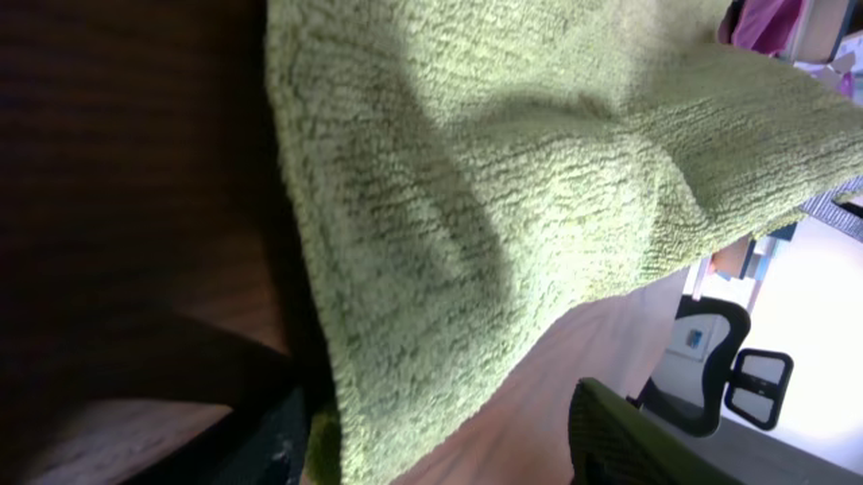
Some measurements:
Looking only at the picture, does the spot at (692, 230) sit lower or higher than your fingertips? higher
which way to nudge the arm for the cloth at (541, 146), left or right right
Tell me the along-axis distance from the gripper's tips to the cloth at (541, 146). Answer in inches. 1.9
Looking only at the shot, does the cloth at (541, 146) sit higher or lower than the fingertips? higher
